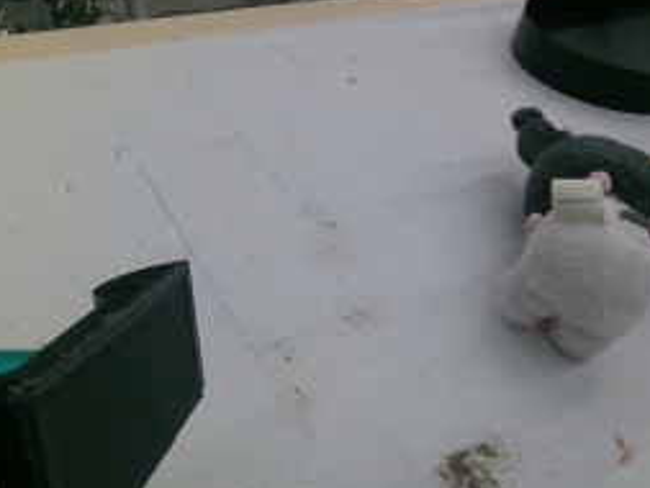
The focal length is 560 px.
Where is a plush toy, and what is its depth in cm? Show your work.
Position in the image: (576, 286)
Opposite edges: (547, 333), (621, 204)
Span in the image = √((621 - 547)² + (333 - 204)²) = 149 px
Physical span ≈ 5.6 cm
Distance = focal length · physical span / span in the image = 560 · 5.6 / 149 = 21.0 cm
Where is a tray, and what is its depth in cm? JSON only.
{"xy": [648, 44], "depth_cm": 47.6}
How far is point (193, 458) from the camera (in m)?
0.173
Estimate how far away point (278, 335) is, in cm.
21.0
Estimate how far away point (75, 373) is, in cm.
6.1
